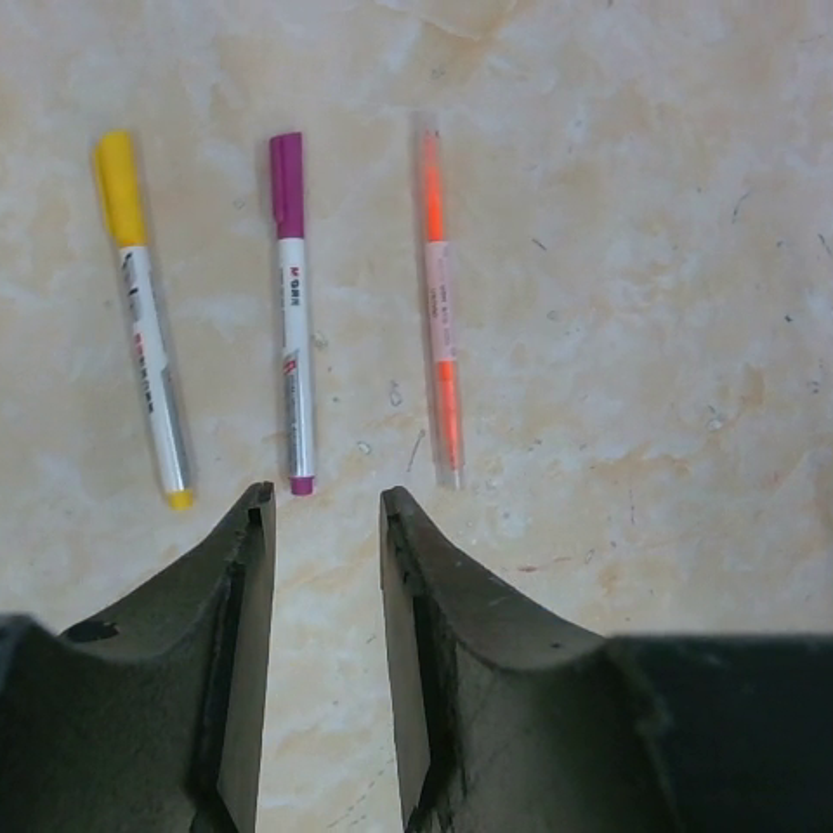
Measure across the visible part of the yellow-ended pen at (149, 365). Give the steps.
Real span ≈ 13.9 cm
Opposite edges: (109, 134), (175, 507)
Apparent span = sqrt((175 - 109)^2 + (507 - 134)^2) = 379 px
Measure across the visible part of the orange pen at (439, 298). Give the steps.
Real span ≈ 15.3 cm
Opposite edges: (427, 117), (453, 487)
Apparent span = sqrt((453 - 427)^2 + (487 - 117)^2) = 371 px
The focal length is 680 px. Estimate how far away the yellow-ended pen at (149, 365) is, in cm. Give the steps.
Depth = focal length * real span / apparent span = 680 * 13.9 / 379 = 24.9 cm
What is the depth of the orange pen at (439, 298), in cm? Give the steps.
Depth = focal length * real span / apparent span = 680 * 15.3 / 371 = 28.0 cm
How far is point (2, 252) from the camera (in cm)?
24.8
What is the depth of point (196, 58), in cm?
25.9
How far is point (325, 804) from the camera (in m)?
0.283
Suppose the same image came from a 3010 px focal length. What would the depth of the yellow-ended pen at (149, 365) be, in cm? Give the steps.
Depth = focal length * real span / apparent span = 3010 * 13.9 / 379 = 110.4 cm
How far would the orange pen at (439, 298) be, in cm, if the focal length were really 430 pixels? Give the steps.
Depth = focal length * real span / apparent span = 430 * 15.3 / 371 = 17.7 cm
